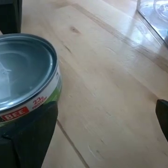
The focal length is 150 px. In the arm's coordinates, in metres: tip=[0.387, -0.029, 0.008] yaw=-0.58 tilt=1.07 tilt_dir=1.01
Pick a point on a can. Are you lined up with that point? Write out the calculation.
Can: at (3, 81)
Spot straight below the gripper: (109, 125)
Gap right in the picture ≈ -0.077 m
Gap up in the picture ≈ 0.015 m
Picture right, in the arm's axes = (cos(yaw), sin(yaw)) = (cos(-0.58), sin(-0.58)) = (0.836, -0.548)
Picture up, in the arm's axes = (-sin(yaw), cos(yaw)) = (0.548, 0.836)
Move = gap right × picture right + gap up × picture up = -0.077 × (0.836, -0.548) + 0.015 × (0.548, 0.836) = (-0.056, 0.055) m
New position = tip + move = (0.387, -0.029) + (-0.056, 0.055) = (0.331, 0.026) m
Distance to move = √((-0.056)² + 0.055²) = 0.078 m
Lined up (within 0.02 m)? 0.078 ≥ 0.02, so no
